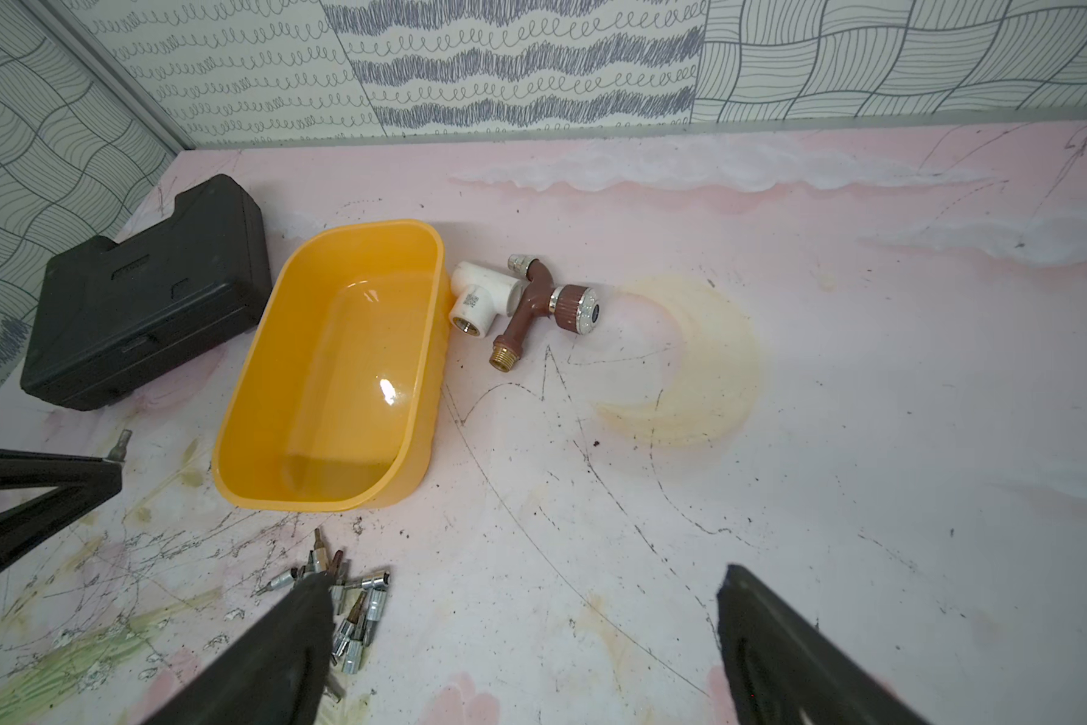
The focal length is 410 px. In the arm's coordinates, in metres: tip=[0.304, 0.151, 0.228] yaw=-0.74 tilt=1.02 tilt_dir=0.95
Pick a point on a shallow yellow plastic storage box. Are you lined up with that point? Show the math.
Shallow yellow plastic storage box: at (325, 437)
Where the gripper would land if lowered vertically: (580, 612)
Gap right in the picture ≈ -0.221 m
Gap up in the picture ≈ 0.126 m
Picture right, in the arm's axes = (cos(yaw), sin(yaw)) = (cos(-0.74), sin(-0.74)) = (0.738, -0.674)
Picture up, in the arm's axes = (-sin(yaw), cos(yaw)) = (0.674, 0.738)
Move = gap right * picture right + gap up * picture up = -0.221 * (0.738, -0.674) + 0.126 * (0.674, 0.738) = (-0.078, 0.242) m
Goal = tip + move = (0.304, 0.151) + (-0.078, 0.242) = (0.226, 0.393) m
Distance to move = sqrt((-0.078)^2 + 0.242^2) = 0.254 m
Lined up (within 0.02 m)? 0.254 >= 0.02, so no
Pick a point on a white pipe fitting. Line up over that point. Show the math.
White pipe fitting: at (487, 293)
Where the gripper would land if lowered vertically: (580, 612)
Gap right in the picture ≈ -0.065 m
Gap up in the picture ≈ 0.229 m
Picture right, in the arm's axes = (cos(yaw), sin(yaw)) = (cos(-0.74), sin(-0.74)) = (0.738, -0.674)
Picture up, in the arm's axes = (-sin(yaw), cos(yaw)) = (0.674, 0.738)
Move = gap right * picture right + gap up * picture up = -0.065 * (0.738, -0.674) + 0.229 * (0.674, 0.738) = (0.106, 0.213) m
Goal = tip + move = (0.304, 0.151) + (0.106, 0.213) = (0.410, 0.364) m
Distance to move = sqrt(0.106^2 + 0.213^2) = 0.238 m
Lined up before moving (within 0.02 m)? 0.238 >= 0.02, so no
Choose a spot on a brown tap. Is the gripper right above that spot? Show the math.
Brown tap: at (573, 302)
Where the gripper would land if lowered vertically: (580, 612)
Gap right in the picture ≈ 0.011 m
Gap up in the picture ≈ 0.206 m
Picture right, in the arm's axes = (cos(yaw), sin(yaw)) = (cos(-0.74), sin(-0.74)) = (0.738, -0.674)
Picture up, in the arm's axes = (-sin(yaw), cos(yaw)) = (0.674, 0.738)
Move = gap right * picture right + gap up * picture up = 0.011 * (0.738, -0.674) + 0.206 * (0.674, 0.738) = (0.147, 0.145) m
Goal = tip + move = (0.304, 0.151) + (0.147, 0.145) = (0.451, 0.296) m
Distance to move = sqrt(0.147^2 + 0.145^2) = 0.206 m
Lined up (within 0.02 m)? 0.206 >= 0.02, so no
